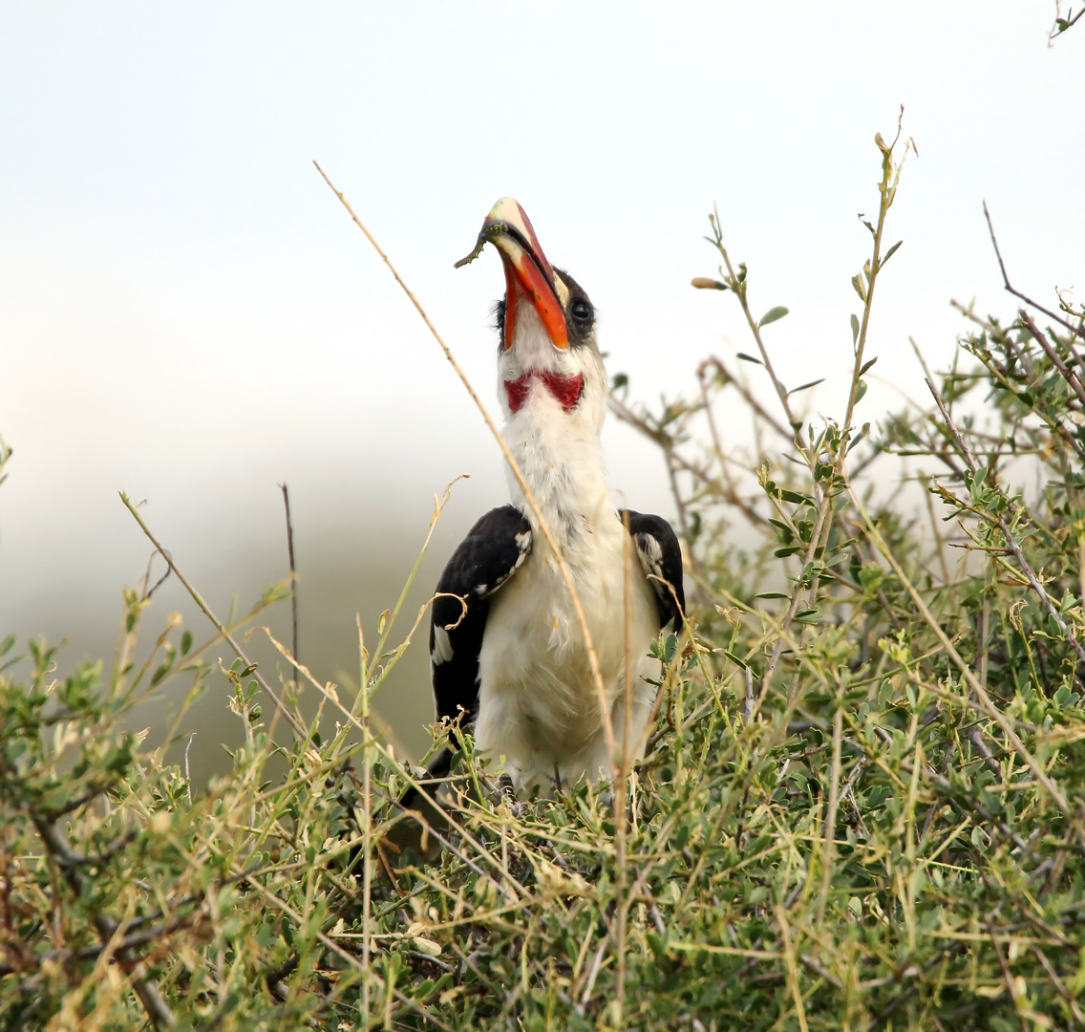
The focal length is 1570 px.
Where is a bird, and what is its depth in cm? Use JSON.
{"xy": [519, 570], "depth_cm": 84.1}
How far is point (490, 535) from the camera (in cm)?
83.6
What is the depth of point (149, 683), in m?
0.513
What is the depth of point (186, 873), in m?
0.518
